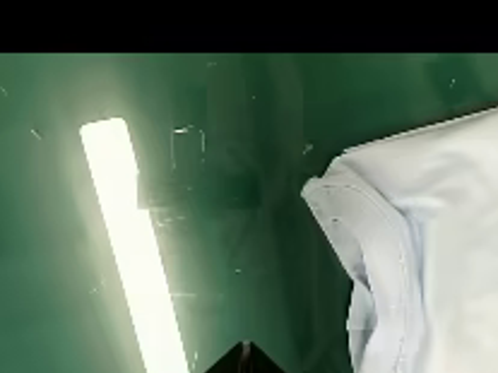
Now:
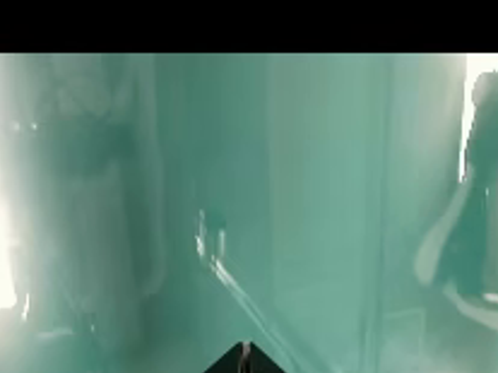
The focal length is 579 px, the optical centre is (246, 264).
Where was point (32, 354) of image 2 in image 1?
out of view
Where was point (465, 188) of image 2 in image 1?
out of view
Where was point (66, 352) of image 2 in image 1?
out of view
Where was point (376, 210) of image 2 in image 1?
out of view
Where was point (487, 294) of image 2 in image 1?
out of view
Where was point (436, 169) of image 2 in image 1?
out of view
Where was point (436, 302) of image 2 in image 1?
out of view
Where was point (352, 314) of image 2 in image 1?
out of view
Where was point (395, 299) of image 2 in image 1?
out of view
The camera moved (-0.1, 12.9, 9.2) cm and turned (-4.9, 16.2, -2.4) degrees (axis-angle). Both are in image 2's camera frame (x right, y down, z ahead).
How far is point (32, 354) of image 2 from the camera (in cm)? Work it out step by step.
Match in image 1: out of view, so can't triangulate
Depth ~ 35.0 cm
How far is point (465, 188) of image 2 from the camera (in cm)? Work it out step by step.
Match in image 1: out of view, so can't triangulate
Depth ~ 40.4 cm
